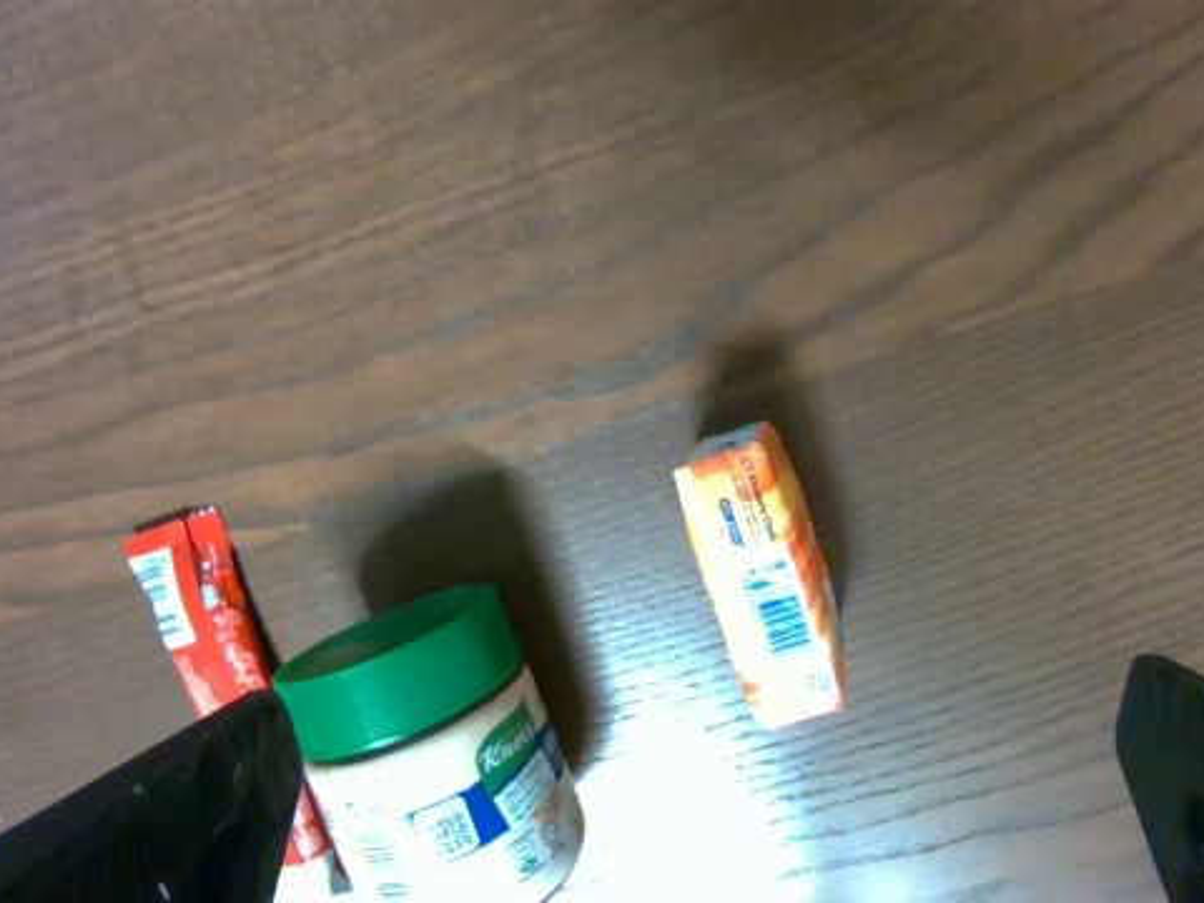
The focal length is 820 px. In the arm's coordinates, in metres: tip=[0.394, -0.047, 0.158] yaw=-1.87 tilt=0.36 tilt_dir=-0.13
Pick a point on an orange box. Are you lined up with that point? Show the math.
Orange box: at (748, 517)
Spot straight below the gripper: (716, 552)
Error right in the picture ≈ 0.008 m
Error up in the picture ≈ 0.009 m
Picture right, in the arm's axes = (cos(yaw), sin(yaw)) = (cos(-1.87), sin(-1.87)) = (-0.295, -0.956)
Picture up, in the arm's axes = (-sin(yaw), cos(yaw)) = (0.956, -0.295)
Move = error right × picture right + error up × picture up = 0.008 × (-0.295, -0.956) + 0.009 × (0.956, -0.295) = (0.006, -0.010) m
Target = tip + move = (0.394, -0.047) + (0.006, -0.010) = (0.400, -0.057) m
Distance to move = √(0.006² + (-0.010)²) = 0.012 m
Lined up (within 0.02 m)? 0.012 < 0.02, so yes
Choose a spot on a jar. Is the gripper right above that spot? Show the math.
Jar: at (435, 766)
Spot straight below the gripper: (716, 552)
Error right in the picture ≈ -0.072 m
Error up in the picture ≈ -0.056 m
Picture right, in the arm's axes = (cos(yaw), sin(yaw)) = (cos(-1.87), sin(-1.87)) = (-0.295, -0.956)
Picture up, in the arm's axes = (-sin(yaw), cos(yaw)) = (0.956, -0.295)
Move = error right × picture right + error up × picture up = -0.072 × (-0.295, -0.956) + (-0.056) × (0.956, -0.295) = (-0.032, 0.085) m
Target = tip + move = (0.394, -0.047) + (-0.032, 0.085) = (0.362, 0.038) m
Distance to move = √((-0.032)² + 0.085²) = 0.091 m
Lined up (within 0.02 m)? 0.091 ≥ 0.02, so no
